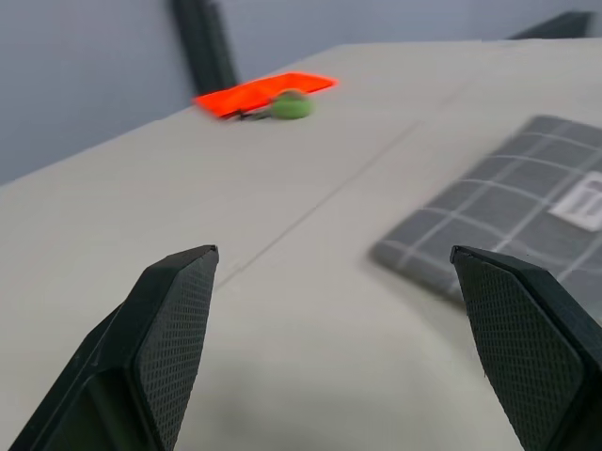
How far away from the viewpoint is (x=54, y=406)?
0.177 ft

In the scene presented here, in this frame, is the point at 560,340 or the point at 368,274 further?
the point at 368,274

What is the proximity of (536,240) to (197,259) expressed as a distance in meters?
0.216

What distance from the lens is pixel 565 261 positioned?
0.206 m

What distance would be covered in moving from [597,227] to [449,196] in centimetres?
9.0

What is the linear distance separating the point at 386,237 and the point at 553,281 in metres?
0.181

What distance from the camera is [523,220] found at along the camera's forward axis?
0.238 m

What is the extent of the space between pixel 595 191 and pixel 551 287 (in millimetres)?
243

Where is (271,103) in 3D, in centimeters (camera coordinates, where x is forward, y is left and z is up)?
(51.0, 4.0, 17.0)

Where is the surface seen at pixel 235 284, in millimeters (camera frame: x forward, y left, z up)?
(244, 43, -38)

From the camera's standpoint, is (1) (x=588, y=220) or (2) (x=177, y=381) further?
(1) (x=588, y=220)

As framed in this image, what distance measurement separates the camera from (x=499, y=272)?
0.263 feet

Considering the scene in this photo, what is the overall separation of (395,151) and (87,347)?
0.348m

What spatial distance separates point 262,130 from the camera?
486mm

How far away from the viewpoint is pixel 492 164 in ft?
0.964

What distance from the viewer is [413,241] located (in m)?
0.242

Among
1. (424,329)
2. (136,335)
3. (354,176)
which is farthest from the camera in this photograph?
(354,176)

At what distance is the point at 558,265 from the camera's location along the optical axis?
20.5cm

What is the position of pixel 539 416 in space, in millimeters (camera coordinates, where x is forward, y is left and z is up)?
(66, -43, -34)

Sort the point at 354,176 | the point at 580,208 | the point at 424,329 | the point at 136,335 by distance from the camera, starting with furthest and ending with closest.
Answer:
the point at 354,176, the point at 580,208, the point at 424,329, the point at 136,335

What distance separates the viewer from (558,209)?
0.243m

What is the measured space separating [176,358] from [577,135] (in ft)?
1.199

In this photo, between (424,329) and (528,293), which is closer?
(528,293)
